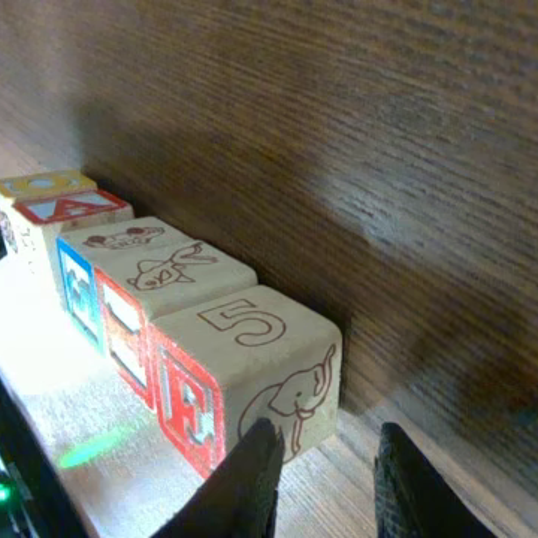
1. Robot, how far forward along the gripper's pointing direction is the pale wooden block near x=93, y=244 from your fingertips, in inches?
approximately 2.1 in
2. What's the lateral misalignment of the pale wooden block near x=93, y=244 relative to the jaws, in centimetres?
left: 6.5 cm
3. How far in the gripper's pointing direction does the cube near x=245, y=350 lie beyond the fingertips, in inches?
approximately 0.4 in
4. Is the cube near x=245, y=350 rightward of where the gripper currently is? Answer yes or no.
no
